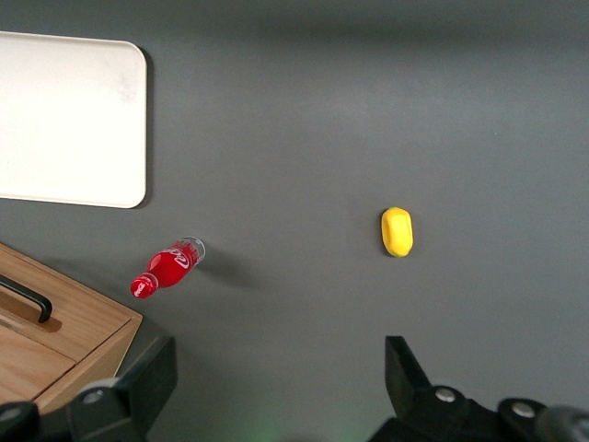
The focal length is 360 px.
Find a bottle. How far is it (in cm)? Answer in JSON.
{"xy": [175, 261], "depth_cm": 50.9}
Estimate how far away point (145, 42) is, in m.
0.57
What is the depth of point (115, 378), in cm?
64.8
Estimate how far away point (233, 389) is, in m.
0.66
